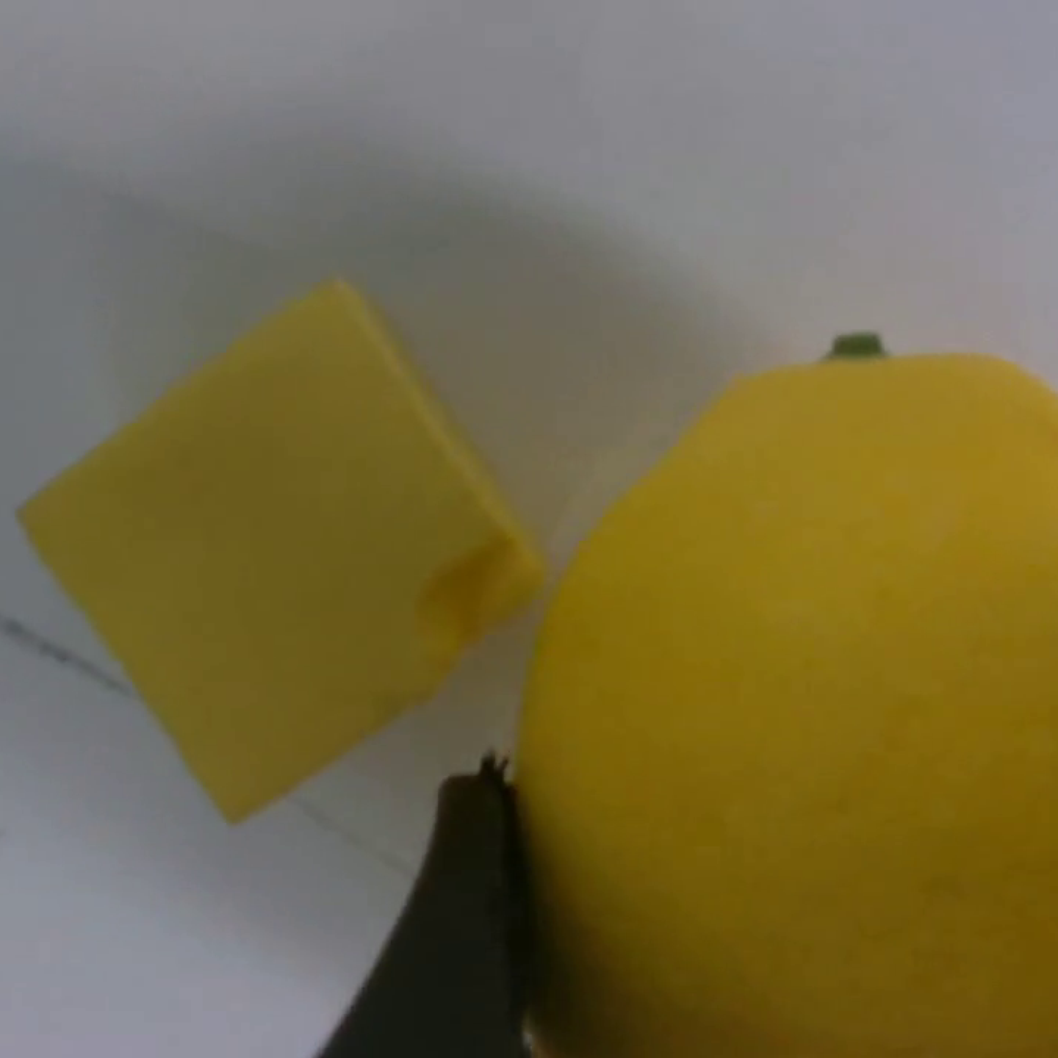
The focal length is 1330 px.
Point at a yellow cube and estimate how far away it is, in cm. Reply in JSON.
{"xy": [281, 541], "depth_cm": 11.9}
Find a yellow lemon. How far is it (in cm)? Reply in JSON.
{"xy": [902, 722], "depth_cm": 7.9}
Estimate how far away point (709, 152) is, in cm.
14.1
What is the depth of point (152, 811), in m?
0.156
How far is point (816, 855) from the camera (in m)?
0.080
